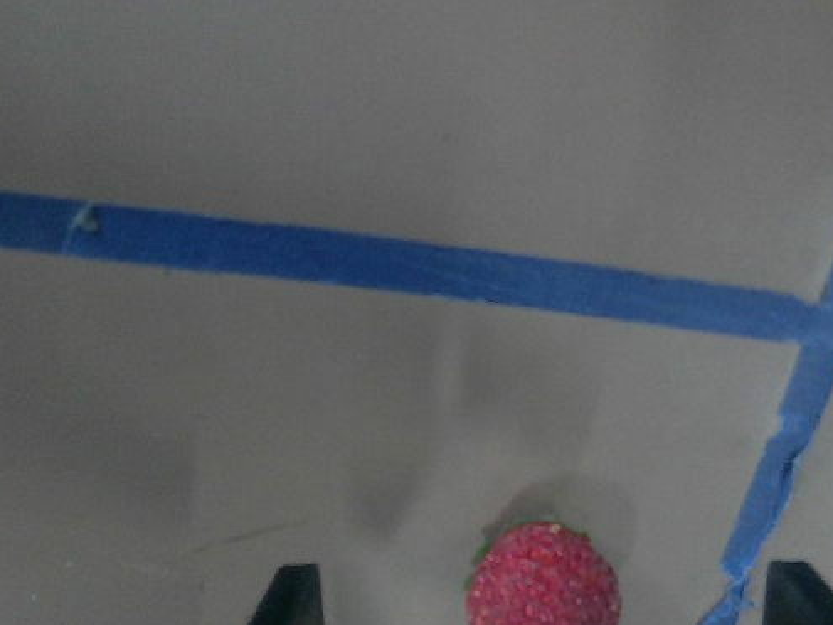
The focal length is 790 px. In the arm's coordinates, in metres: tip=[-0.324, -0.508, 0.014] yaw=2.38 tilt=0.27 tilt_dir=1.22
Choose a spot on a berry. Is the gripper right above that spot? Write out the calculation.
Berry: at (544, 603)
Spot straight below the gripper: (540, 591)
Offset right in the picture ≈ -0.001 m
Offset up in the picture ≈ 0.005 m
Picture right, in the arm's axes = (cos(yaw), sin(yaw)) = (cos(2.38), sin(2.38)) = (-0.724, 0.690)
Picture up, in the arm's axes = (-sin(yaw), cos(yaw)) = (-0.690, -0.724)
Move = offset right · picture right + offset up · picture up = -0.001 · (-0.724, 0.690) + 0.005 · (-0.690, -0.724) = (-0.003, -0.004) m
Target = tip + move = (-0.324, -0.508) + (-0.003, -0.004) = (-0.327, -0.512) m
Length of the move = √((-0.003)² + (-0.004)²) = 0.005 m
Lined up (within 0.02 m)? 0.005 < 0.02, so yes
